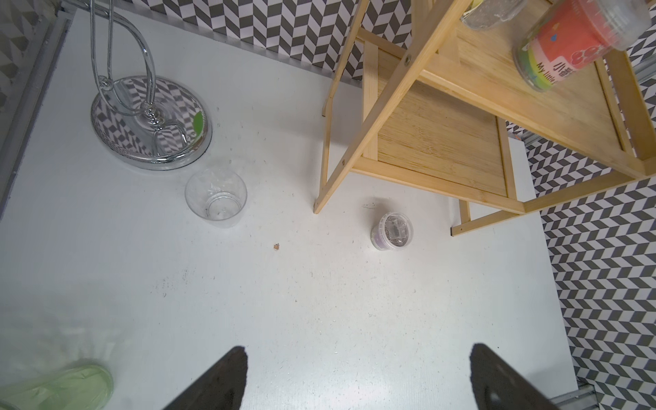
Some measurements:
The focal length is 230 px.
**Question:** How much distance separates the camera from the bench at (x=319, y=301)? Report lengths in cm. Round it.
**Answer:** 41 cm

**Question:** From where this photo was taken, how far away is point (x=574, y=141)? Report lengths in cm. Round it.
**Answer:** 24 cm

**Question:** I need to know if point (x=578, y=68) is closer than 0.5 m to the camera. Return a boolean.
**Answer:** true

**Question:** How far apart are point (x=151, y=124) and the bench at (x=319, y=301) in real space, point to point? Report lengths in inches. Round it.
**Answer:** 15 in

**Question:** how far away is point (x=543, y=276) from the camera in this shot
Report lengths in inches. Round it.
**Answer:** 26 in

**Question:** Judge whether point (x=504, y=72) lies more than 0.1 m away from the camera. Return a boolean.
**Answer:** true

